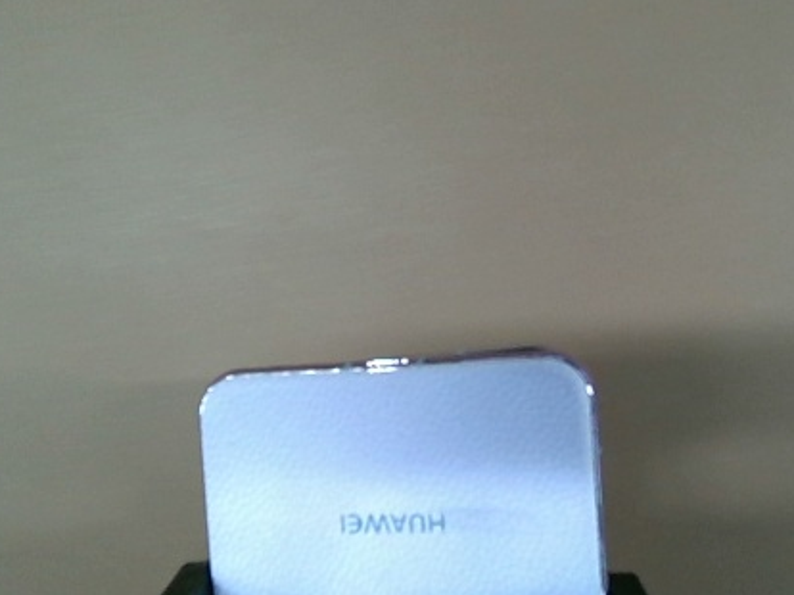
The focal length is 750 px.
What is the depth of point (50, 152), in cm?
20.4
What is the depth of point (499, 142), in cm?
20.3
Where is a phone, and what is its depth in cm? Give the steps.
Position in the image: (407, 547)
Edges: (213, 586), (605, 562)
Size in pixels = sqrt((605 - 213)**2 + (586 - 562)**2) = 393 px
Real size ~ 7.2 cm
Distance = focal length * real size / size in pixels = 750 * 7.2 / 393 = 13.7 cm
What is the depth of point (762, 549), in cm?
21.0
